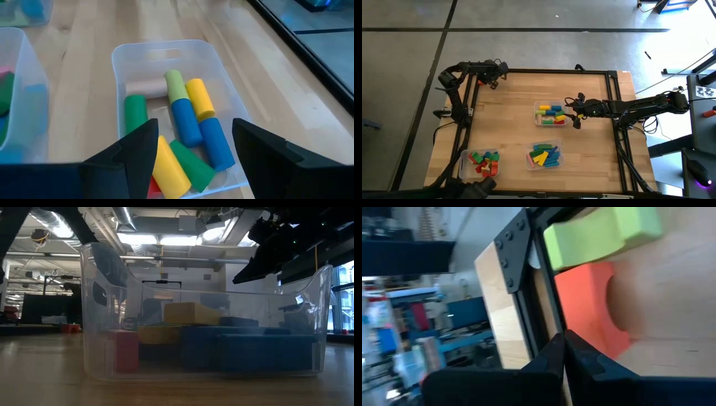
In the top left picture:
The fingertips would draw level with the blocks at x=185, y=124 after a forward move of 11.2 centimeters.
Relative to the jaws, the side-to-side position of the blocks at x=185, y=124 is 0.1 centimeters left.
